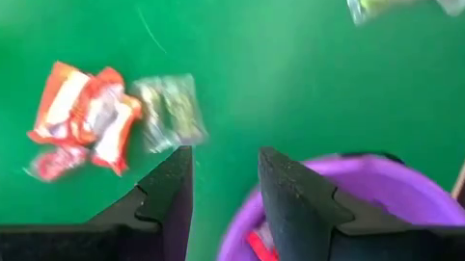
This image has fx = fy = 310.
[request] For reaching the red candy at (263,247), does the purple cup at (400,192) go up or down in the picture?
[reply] Down
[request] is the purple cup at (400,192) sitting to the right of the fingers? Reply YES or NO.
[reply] YES
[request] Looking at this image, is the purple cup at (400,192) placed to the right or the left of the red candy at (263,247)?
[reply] Right
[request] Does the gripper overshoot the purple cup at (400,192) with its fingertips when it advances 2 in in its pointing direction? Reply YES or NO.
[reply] NO
